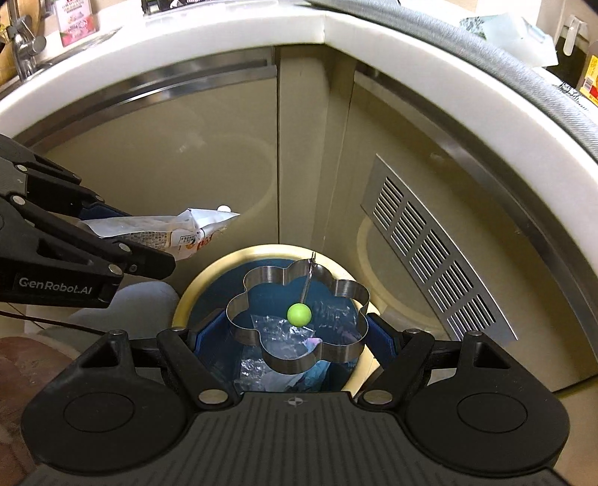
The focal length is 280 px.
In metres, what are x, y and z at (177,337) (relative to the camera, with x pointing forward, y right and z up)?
(0.085, -0.040, -0.030)

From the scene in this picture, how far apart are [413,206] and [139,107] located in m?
0.292

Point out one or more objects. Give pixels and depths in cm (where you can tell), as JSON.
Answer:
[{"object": "light slipper", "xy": [123, 303]}, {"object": "green ball handle", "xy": [299, 313], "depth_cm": 14.1}, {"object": "grey mat", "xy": [504, 63]}, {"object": "pouch", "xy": [176, 232], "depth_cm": 18.8}, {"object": "bin", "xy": [195, 288], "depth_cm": 38.8}, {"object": "flower-shaped metal ring mould", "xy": [336, 292]}]

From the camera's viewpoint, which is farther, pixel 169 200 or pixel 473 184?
pixel 169 200

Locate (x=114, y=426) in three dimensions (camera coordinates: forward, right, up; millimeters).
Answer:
(39, -37, -35)

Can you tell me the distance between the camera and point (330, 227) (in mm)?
456

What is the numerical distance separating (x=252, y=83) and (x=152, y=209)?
20.6 centimetres

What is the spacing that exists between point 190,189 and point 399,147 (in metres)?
0.258

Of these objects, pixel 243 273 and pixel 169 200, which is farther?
pixel 243 273

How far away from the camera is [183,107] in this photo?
0.821ft

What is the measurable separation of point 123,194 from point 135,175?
1.27 inches

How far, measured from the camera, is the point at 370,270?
14.84 inches

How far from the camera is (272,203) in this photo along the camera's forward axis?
0.438 metres

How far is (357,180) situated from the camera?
331mm

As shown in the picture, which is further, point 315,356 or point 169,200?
point 169,200

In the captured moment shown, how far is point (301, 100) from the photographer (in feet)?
1.008

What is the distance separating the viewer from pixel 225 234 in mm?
446

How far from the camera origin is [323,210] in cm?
45.6
